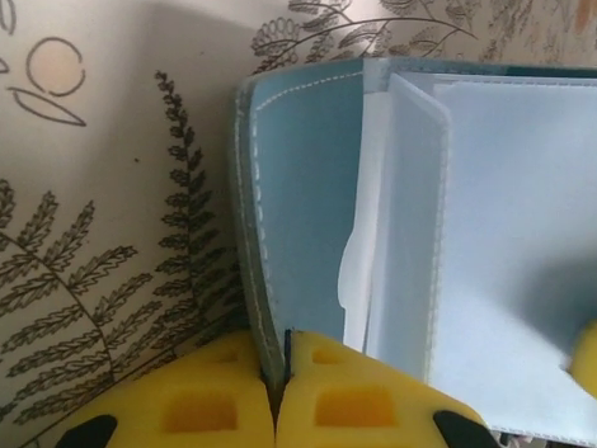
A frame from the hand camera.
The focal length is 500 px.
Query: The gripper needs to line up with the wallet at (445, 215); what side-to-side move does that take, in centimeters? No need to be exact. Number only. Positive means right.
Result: 4
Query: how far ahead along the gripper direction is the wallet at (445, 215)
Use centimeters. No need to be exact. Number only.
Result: 3
